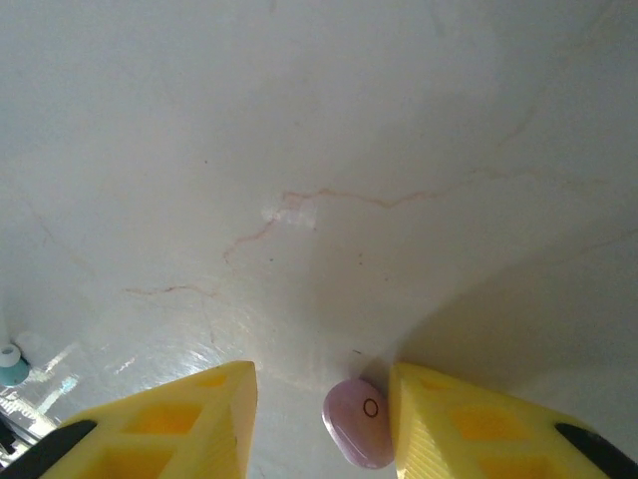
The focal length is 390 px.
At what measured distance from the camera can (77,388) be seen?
213mm

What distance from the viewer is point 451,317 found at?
0.077 meters

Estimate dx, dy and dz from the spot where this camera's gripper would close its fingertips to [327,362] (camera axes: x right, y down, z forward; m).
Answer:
(0.001, -0.002, 0.008)

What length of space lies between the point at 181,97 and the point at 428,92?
0.050m

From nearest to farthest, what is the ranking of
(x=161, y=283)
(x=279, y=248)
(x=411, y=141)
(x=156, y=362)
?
(x=411, y=141)
(x=279, y=248)
(x=161, y=283)
(x=156, y=362)

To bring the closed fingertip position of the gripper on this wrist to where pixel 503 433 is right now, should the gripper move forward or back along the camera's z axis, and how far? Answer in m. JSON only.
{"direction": "back", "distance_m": 0.028}

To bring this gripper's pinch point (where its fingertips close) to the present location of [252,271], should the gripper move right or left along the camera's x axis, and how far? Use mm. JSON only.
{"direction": "left", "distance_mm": 17}

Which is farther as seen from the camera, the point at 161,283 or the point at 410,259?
the point at 161,283

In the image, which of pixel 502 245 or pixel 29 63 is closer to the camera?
pixel 502 245

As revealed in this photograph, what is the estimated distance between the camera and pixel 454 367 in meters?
0.083

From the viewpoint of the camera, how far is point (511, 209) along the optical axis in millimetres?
62

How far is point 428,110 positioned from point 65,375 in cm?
23.5

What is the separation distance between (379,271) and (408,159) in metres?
0.025

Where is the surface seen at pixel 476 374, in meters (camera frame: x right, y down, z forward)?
(0.033, 0.028, 0.082)

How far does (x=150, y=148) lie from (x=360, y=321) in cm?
6.4

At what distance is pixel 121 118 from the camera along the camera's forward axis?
0.092 m

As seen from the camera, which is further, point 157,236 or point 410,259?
point 157,236

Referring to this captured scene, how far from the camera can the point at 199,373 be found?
3.24 inches

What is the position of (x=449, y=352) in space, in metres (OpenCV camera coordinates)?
(0.028, 0.024, 0.082)

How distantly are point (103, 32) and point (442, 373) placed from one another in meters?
0.102

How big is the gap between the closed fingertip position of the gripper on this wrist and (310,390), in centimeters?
2.0

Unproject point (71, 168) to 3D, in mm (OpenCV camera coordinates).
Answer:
(-71, -20, 112)

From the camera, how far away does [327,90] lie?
2.60 inches

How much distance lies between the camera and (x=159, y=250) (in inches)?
4.39

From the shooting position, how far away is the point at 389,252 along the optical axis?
7.7 centimetres

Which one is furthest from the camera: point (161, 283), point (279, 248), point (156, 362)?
point (156, 362)
